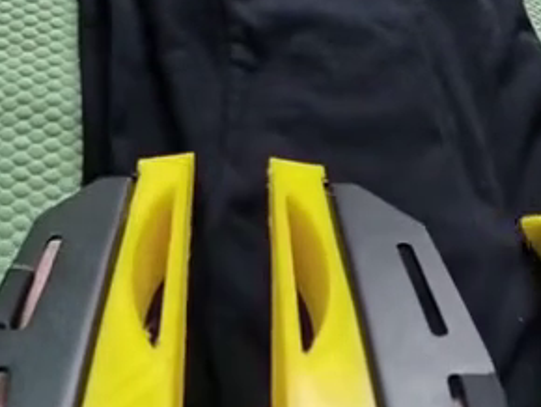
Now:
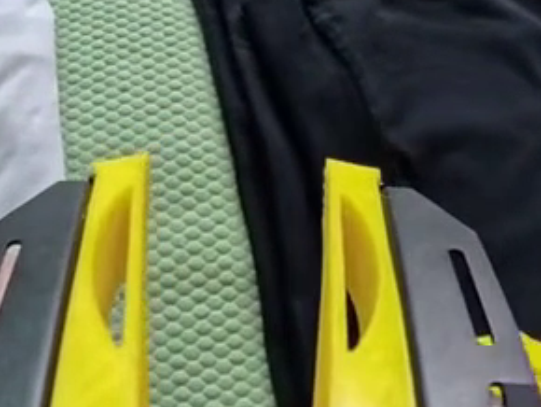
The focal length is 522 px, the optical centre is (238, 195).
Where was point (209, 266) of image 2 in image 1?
[37, 101]
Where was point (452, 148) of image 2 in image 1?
[301, 29]
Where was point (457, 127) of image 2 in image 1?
[311, 14]
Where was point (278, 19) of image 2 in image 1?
out of view
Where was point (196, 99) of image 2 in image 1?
out of view
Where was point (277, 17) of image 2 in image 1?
out of view
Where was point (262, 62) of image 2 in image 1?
out of view
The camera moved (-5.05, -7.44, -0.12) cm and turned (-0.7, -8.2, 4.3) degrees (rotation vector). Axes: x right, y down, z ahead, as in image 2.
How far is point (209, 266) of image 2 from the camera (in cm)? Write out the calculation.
In image 1: (37, 101)
Lens distortion: too large to triangulate
Depth ~ 24.5 cm
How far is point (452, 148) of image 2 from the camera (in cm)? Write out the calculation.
In image 1: (301, 29)
Lens distortion: too large to triangulate
Depth ~ 28.0 cm
